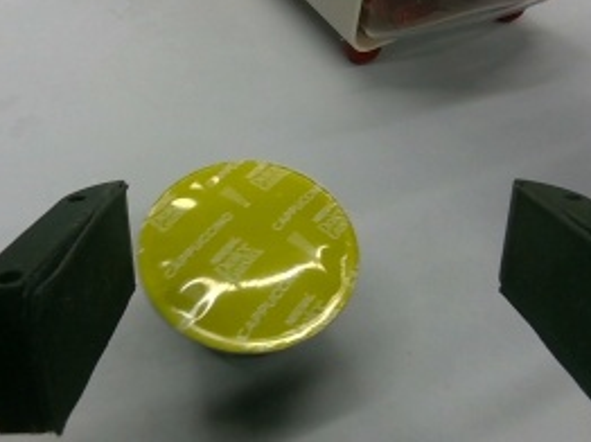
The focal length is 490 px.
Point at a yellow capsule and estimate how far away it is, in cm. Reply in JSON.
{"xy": [249, 251], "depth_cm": 11.0}
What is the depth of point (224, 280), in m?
0.10
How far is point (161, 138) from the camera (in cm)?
18.7
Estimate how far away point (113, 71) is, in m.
0.21
